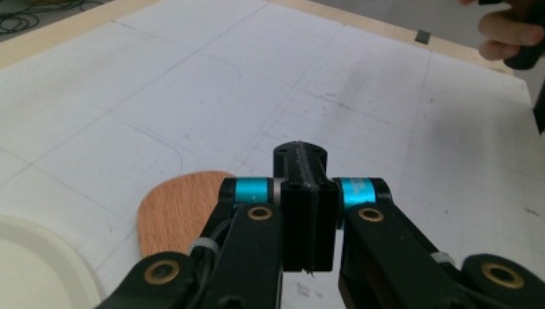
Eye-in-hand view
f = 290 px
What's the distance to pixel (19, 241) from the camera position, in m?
Around 0.162 metres.
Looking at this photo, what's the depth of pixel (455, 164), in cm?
Depth: 26.0 centimetres.
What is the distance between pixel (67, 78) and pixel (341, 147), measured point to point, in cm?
I'd say 27.1 centimetres.
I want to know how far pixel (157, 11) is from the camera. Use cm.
Looks like 39.9 centimetres.
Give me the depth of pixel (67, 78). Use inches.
That's 11.0 inches.
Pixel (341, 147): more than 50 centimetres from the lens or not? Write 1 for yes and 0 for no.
0
